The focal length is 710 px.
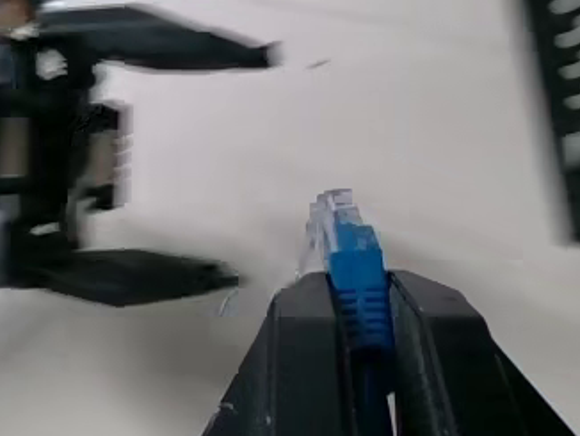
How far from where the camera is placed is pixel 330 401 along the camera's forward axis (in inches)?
2.63

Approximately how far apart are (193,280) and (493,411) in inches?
6.06

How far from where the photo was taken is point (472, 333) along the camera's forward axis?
0.245 ft

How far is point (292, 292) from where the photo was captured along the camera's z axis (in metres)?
0.086

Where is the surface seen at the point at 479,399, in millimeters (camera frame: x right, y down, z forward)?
(18, 17, 67)

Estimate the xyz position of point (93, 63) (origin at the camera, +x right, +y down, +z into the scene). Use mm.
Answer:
(-62, -49, 221)

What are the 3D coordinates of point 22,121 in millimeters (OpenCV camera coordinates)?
(-79, -28, 206)

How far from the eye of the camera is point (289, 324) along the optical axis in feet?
0.255

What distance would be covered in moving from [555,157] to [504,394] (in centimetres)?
17.5

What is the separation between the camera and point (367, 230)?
0.103 metres

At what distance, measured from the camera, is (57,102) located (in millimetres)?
212

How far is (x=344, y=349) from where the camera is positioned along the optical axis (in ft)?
0.245

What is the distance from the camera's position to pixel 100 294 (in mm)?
210

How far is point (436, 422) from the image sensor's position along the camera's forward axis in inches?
2.57
